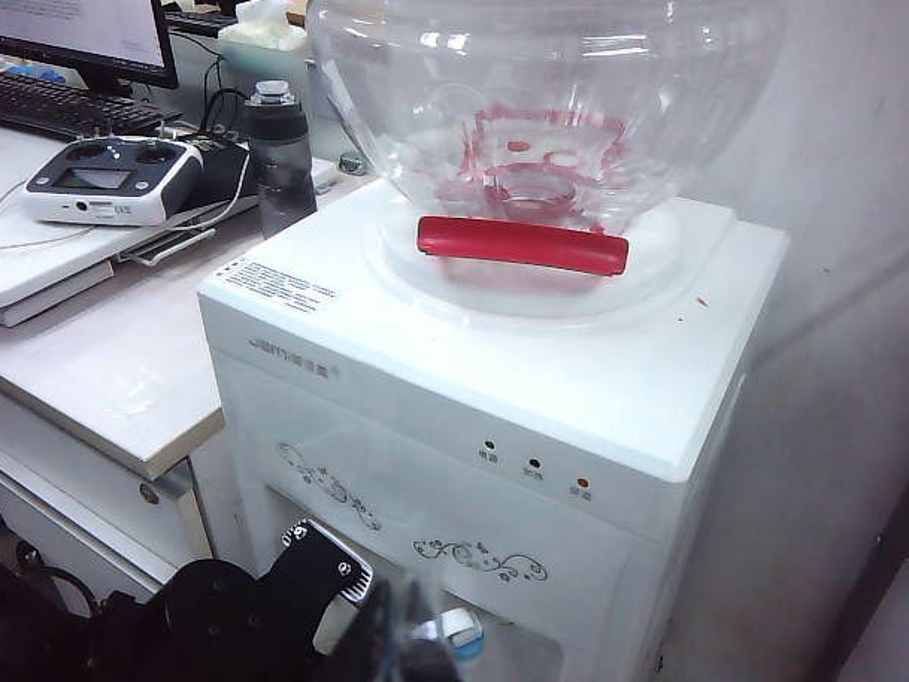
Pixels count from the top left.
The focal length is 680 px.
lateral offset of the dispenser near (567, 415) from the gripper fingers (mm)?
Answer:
Close to 57 mm right.
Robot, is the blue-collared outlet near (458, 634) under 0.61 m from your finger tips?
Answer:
Yes.
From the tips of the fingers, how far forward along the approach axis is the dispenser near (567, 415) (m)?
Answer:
It's 0.187 m.
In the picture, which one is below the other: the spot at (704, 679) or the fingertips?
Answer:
In the picture, the spot at (704, 679) is below the fingertips.
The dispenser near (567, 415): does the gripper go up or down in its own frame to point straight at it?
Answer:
To aim directly at the dispenser near (567, 415), the end effector must shift, in its own frame, down.
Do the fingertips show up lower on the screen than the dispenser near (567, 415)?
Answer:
Yes.
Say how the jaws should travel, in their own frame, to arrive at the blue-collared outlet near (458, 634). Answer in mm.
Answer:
It's 7 mm right, 294 mm down and 189 mm forward.
